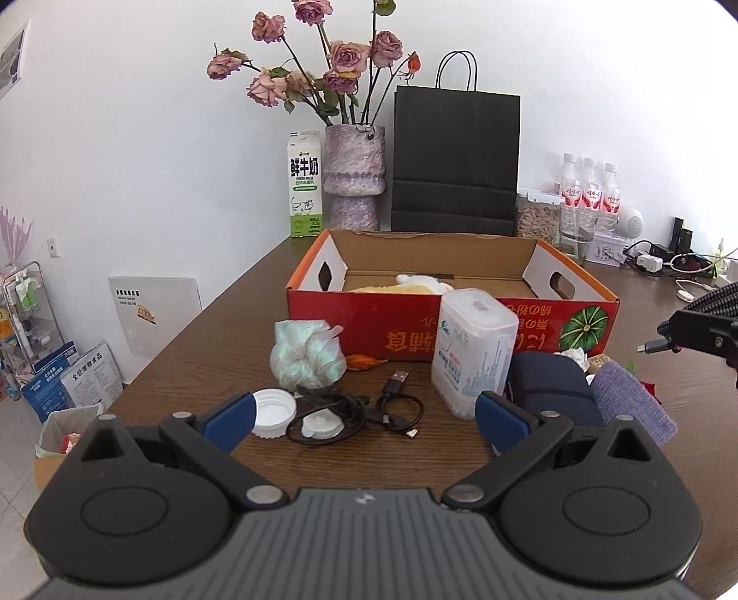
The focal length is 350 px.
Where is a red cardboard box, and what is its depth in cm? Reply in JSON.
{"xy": [411, 317], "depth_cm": 29.8}
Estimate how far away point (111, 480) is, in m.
0.051
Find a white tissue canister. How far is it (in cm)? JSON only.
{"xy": [475, 353], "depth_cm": 22.8}
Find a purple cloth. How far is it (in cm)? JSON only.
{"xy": [629, 397], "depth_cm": 20.2}
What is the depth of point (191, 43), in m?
0.636
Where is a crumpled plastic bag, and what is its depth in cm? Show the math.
Location: (306, 355)
Opposite edges: (270, 355), (343, 355)
Size in the image = 343 - 270 = 73 px
Physical size ≈ 5.7 cm
Distance from the camera = focal length * physical size / size in the image = 350 * 5.7 / 73 = 27.3 cm
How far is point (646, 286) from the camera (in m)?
0.520
